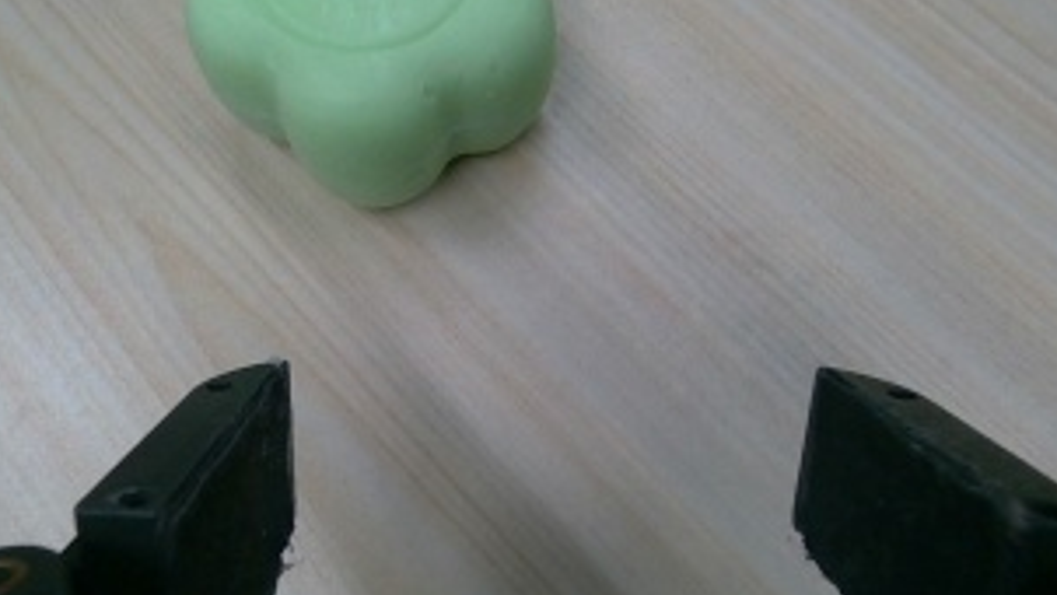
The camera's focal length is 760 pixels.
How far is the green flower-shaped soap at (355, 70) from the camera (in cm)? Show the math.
Real size ≈ 6.0 cm
Edge pixels: (204, 70), (551, 70)
Size in the image = 551 - 204 = 347 px
Depth = focal length × real size / size in the image = 760 × 6.0 / 347 = 13.1 cm
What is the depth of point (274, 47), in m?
0.12
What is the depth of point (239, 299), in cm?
15.0
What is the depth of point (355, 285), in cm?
15.0
